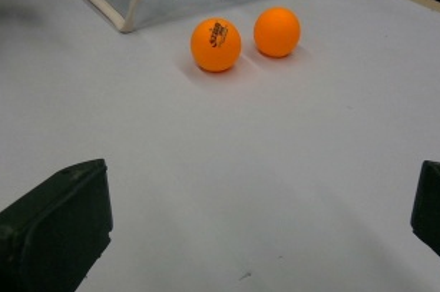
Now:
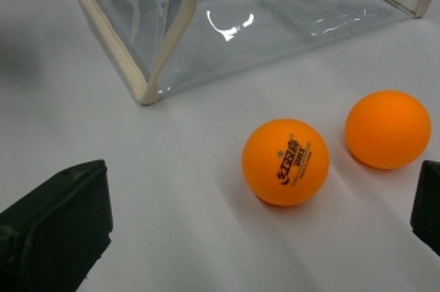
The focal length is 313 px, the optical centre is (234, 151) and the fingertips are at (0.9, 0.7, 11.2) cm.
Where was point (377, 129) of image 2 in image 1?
[269, 27]
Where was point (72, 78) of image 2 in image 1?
[69, 20]
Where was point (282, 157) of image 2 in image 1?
[211, 31]
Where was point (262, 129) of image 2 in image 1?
[201, 24]
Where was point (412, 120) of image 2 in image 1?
[289, 23]
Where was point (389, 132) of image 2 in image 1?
[275, 27]
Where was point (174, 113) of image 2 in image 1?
[145, 37]
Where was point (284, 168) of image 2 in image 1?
[213, 36]
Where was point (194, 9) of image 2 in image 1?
out of view
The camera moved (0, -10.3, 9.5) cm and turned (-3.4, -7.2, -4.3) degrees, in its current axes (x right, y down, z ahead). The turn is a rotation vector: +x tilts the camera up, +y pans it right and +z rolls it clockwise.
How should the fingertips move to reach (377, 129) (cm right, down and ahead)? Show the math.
Match in image 1: (269, 27)
Lens distortion: small
Corrected for the turn = (269, 27) rotated by (3.4, 7.2, 4.3) degrees = (322, 6)
Parallax in y = 6 − 129 = -123 px
Pixels from centre = 6 − 151 = -145 px
Depth = (focal length × move down − pixels from centre × move ahead) / parallax = (313 × (-10.3) − (-145) × 9.5) / (-123) = (-3223.9 − (-1377.5)) / (-123) = -1846.4 / (-123) = 15.0 cm
Right of the camera = (x − centre x) × depth / focal length = (377 − 234) × 15.0 / 313 = 6.9 cm
Down from the camera = (y − centre y) × depth / focal length = (129 − 151) × 15.0 / 313 = -1.1 cm
From the fingertips = (right, down, depth) − fingertips = (6.9, -1.1, 15.0) − (0.9, 0.7, 11.2) = (6.0, -1.8, 3.8) cm
Between the fingers? no
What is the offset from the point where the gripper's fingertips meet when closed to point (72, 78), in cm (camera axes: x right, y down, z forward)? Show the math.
Match in image 1: (69, 20)
Lens distortion: small
Corrected for the turn = (69, 20) rotated by (3.4, 7.2, 4.3) degrees = (123, -5)
Parallax in y = -5 − 78 = -83 px
Pixels from centre = -5 − 151 = -156 px
Depth = (focal length × move down − pixels from centre × move ahead) / parallax = (313 × (-10.3) − (-156) × 9.5) / (-83) = (-3223.9 − (-1482)) / (-83) = -1741.9 / (-83) = 21.0 cm
Right of the camera ≈ -11.0 cm
Down from the camera ≈ -5.0 cm
From the fingertips = (right, down, depth) − fingertips = (-11.0, -5.0, 21.0) − (0.9, 0.7, 11.2) = (-11.9, -5.7, 9.8) cm
Between the fingers? no
